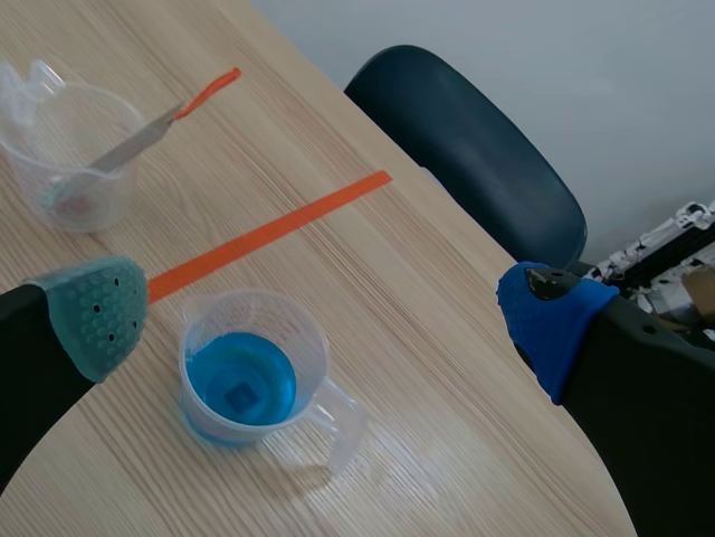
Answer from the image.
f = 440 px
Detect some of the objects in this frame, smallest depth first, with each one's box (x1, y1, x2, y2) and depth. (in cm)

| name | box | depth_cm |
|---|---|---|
| clear plastic measuring cup | [180, 290, 366, 474] | 31.6 |
| clear plastic measuring cup | [0, 60, 145, 233] | 34.8 |
| orange tape strip | [149, 171, 391, 303] | 36.6 |
| dark blue chair | [345, 46, 587, 270] | 64.0 |

